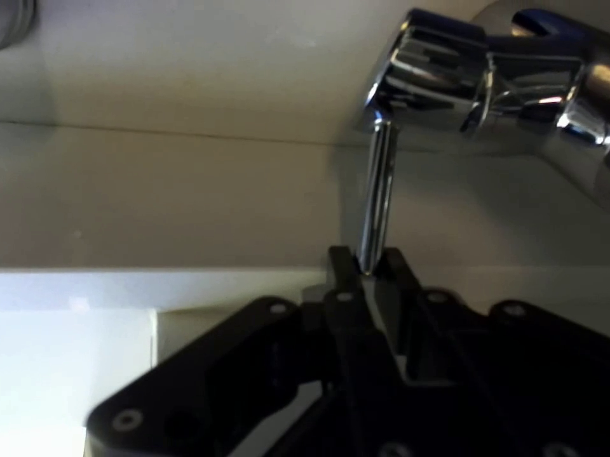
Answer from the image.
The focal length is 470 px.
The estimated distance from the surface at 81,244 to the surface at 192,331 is 4.9 cm.
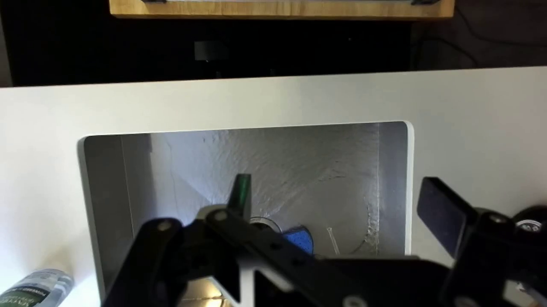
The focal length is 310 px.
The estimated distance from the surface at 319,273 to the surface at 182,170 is 66.1 cm.
